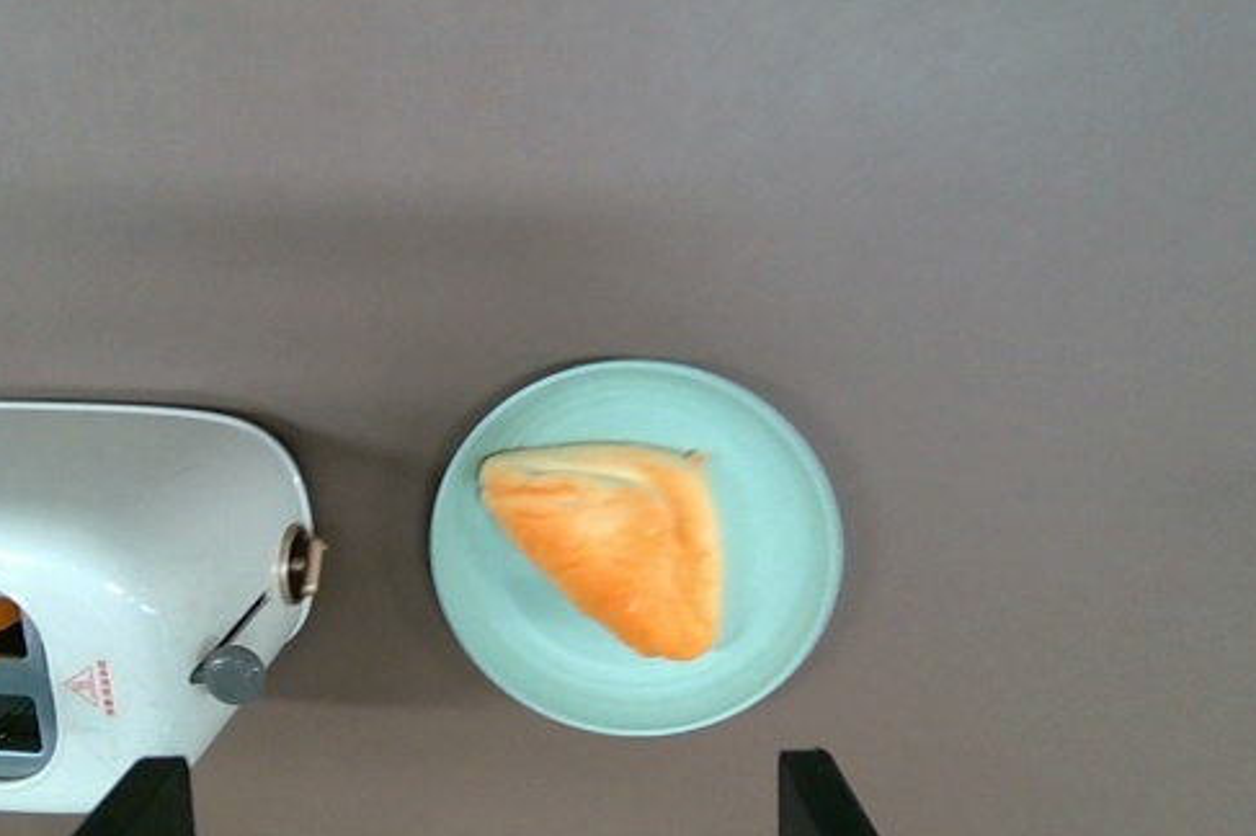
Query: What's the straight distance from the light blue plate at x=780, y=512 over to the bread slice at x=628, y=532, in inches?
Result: 3.3 inches
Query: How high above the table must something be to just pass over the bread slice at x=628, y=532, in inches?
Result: 1.9 inches
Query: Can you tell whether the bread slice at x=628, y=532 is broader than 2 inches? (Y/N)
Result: Y
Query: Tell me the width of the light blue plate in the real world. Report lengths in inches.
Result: 8.0 inches
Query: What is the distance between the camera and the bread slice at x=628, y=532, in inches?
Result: 17.9 inches
